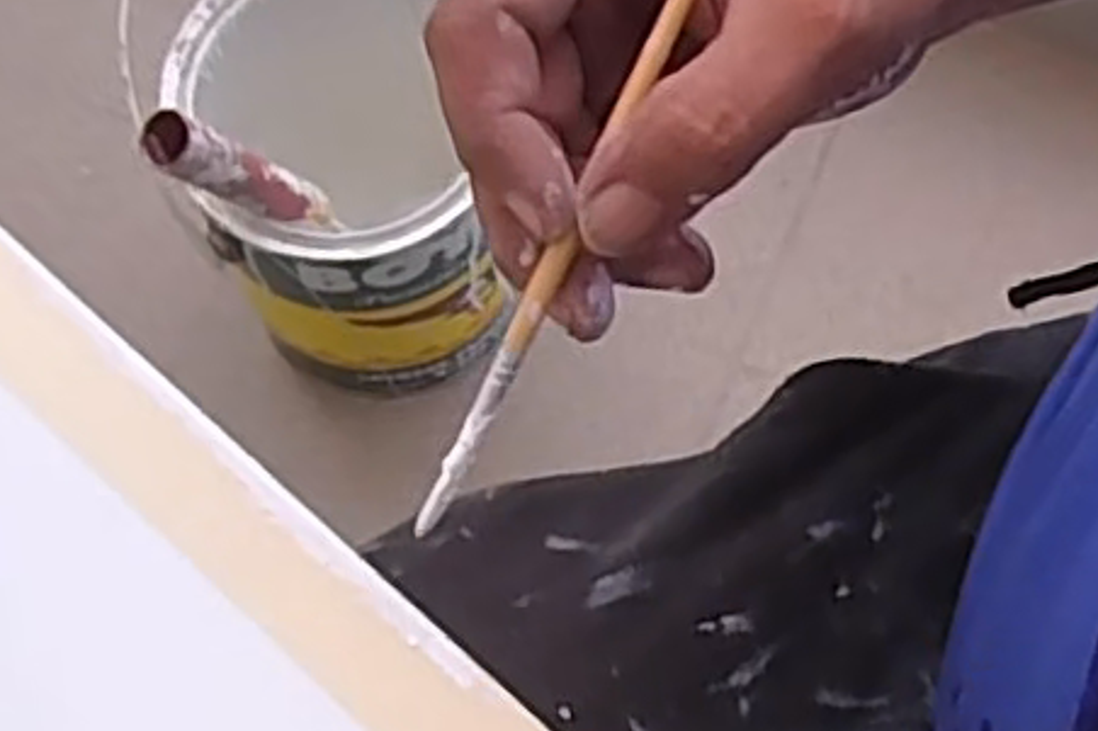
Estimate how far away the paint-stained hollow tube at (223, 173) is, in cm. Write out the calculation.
Endpoints: (142, 124), (332, 225)
True size ≈ 9.3 cm
Size in the image = √((332 - 142)² + (225 - 124)²) = 215 px
Focal length ≈ 1400 px
Distance = focal length · true size / size in the image = 1400 · 9.3 / 215 = 60.6 cm
